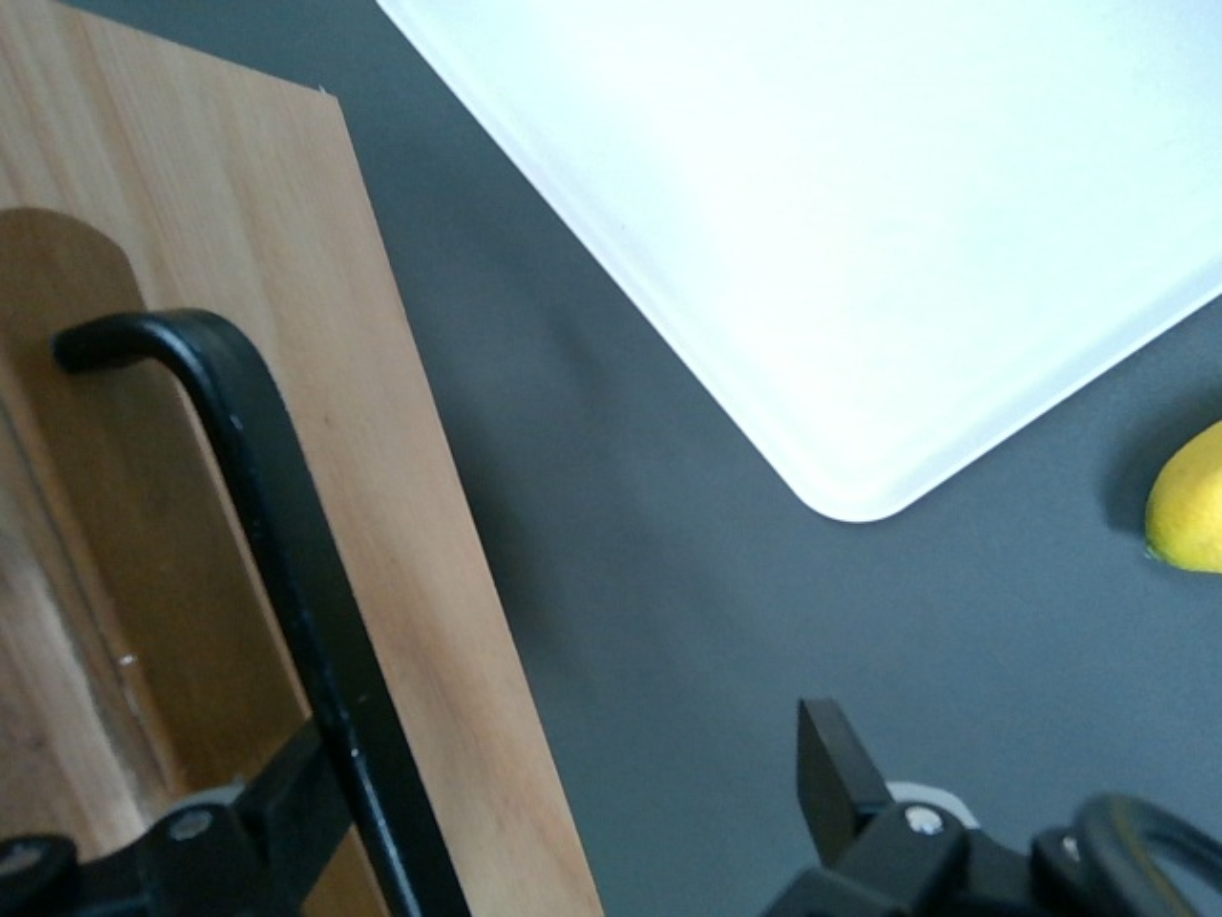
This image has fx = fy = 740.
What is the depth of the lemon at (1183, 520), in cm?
29.7
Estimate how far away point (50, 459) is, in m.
0.118
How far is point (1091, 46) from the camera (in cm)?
28.3
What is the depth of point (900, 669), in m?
0.375
